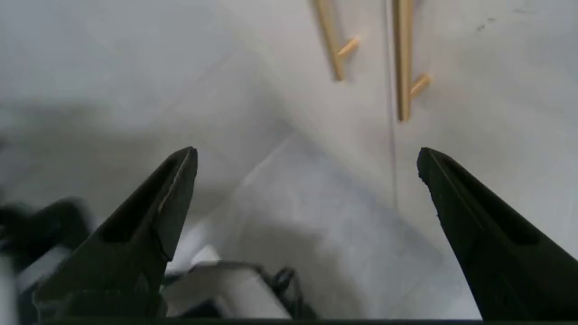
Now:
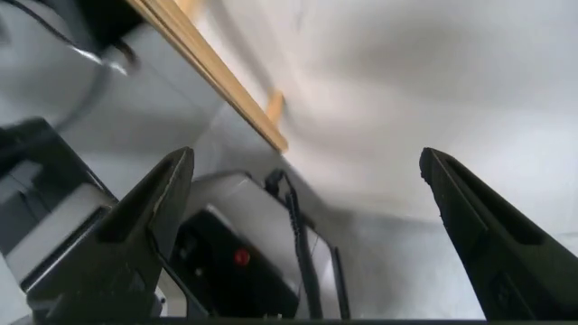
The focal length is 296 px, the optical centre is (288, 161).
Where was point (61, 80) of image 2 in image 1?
[125, 148]
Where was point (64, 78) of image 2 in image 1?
[128, 146]
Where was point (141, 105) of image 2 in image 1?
hidden
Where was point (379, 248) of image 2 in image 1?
out of view
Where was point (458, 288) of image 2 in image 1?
out of view
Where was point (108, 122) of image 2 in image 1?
hidden
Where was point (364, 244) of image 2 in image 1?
out of view
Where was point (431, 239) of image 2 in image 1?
out of view
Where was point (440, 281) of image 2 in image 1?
out of view
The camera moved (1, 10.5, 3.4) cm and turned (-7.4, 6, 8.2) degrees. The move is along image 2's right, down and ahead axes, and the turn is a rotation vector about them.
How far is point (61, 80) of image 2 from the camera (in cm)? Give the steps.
Same point in image 1: (125, 148)
Lens distortion: small
With the camera's turn undone = (125, 148) rotated by (7.4, -6, -8.2) degrees = (77, 135)
Parallax in y = 135 - 80 = 55 px
Pixels from centre = 135 - 161 = -26 px
Depth = (focal length * move down - pixels from centre * move ahead) / parallax = (296 * 10.5 - (-26) * 3.4) / 55 = (3108 - (-88.4)) / 55 = 3196.4 / 55 = 58.1 cm
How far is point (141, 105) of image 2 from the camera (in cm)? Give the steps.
Same point in image 1: hidden, so can't triangulate
Depth ~ 73.7 cm
